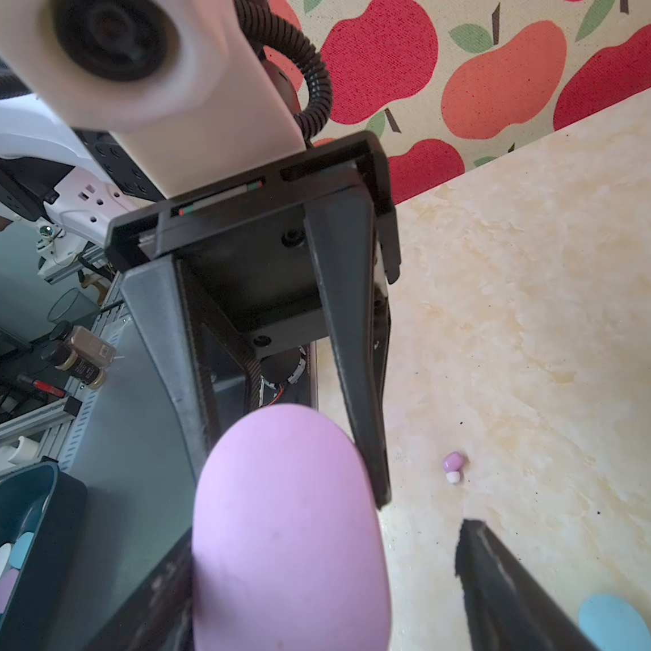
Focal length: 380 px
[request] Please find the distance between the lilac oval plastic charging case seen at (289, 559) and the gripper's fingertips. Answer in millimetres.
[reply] roughly 20 mm
